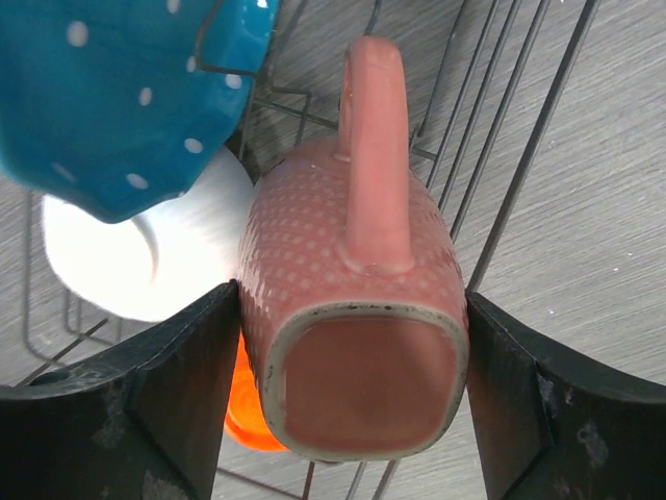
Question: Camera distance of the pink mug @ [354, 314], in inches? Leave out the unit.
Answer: 4.1

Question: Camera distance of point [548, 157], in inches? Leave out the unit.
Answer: 9.7

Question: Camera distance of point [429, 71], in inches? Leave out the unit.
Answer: 9.6

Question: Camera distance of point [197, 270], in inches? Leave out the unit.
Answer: 9.1

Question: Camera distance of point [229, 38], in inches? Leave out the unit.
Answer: 9.2

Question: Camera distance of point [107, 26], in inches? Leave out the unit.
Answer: 5.8

